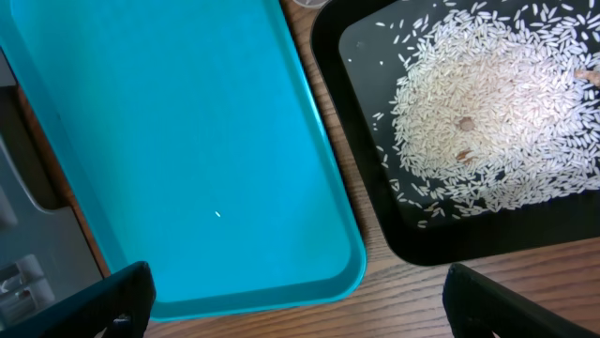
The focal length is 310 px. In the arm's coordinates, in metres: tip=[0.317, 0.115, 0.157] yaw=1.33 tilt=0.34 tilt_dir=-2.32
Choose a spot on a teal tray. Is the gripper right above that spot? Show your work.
Teal tray: pixel (165, 85)
Where the gripper would land: (356, 165)
Offset right in the picture: about -0.184 m
Offset up in the picture: about 0.058 m
Picture right, in the arm's axes = (cos(yaw), sin(yaw)) = (cos(1.33), sin(1.33)) = (0.238, 0.971)
Picture up, in the arm's axes = (-sin(yaw), cos(yaw)) = (-0.971, 0.238)
Move = offset right * picture right + offset up * picture up = -0.184 * (0.238, 0.971) + 0.058 * (-0.971, 0.238) = (-0.100, -0.165) m
Target = tip + move = (0.317, 0.115) + (-0.100, -0.165) = (0.217, -0.050) m
Length of the move = sqrt((-0.100)^2 + (-0.165)^2) = 0.193 m
Lined up (within 0.02 m)? 0.193 >= 0.02, so no
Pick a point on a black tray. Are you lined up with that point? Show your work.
Black tray: pixel (561, 221)
Where the gripper would land: (356, 165)
Offset right in the picture: about 0.134 m
Offset up in the picture: about -0.026 m
Picture right, in the arm's axes = (cos(yaw), sin(yaw)) = (cos(1.33), sin(1.33)) = (0.238, 0.971)
Picture up, in the arm's axes = (-sin(yaw), cos(yaw)) = (-0.971, 0.238)
Move = offset right * picture right + offset up * picture up = 0.134 * (0.238, 0.971) + (-0.026) * (-0.971, 0.238) = (0.057, 0.124) m
Target = tip + move = (0.317, 0.115) + (0.057, 0.124) = (0.374, 0.239) m
Length of the move = sqrt(0.057^2 + 0.124^2) = 0.136 m
Lined up (within 0.02 m)? 0.136 >= 0.02, so no
